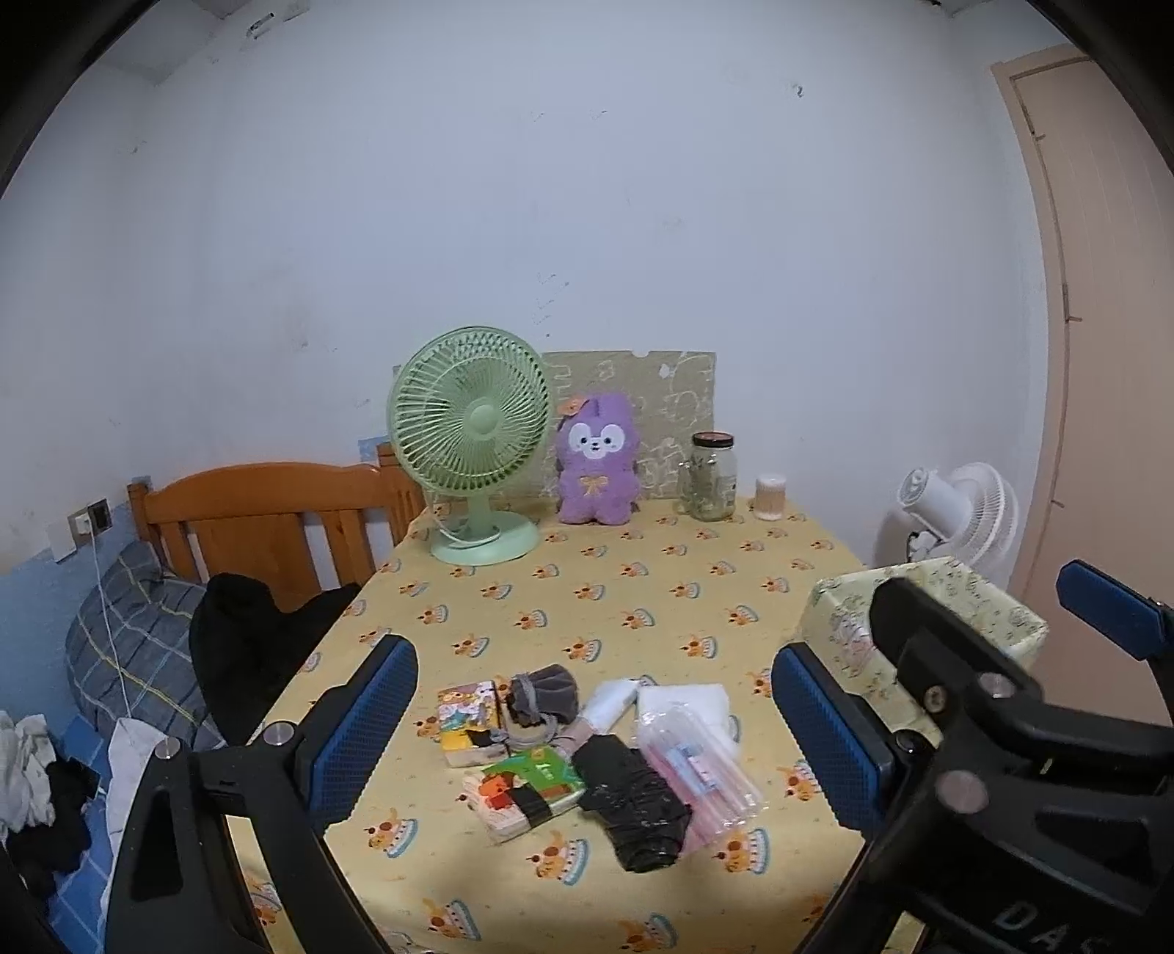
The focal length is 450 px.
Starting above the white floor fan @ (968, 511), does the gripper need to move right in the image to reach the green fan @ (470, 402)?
no
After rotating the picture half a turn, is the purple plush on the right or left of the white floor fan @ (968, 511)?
right
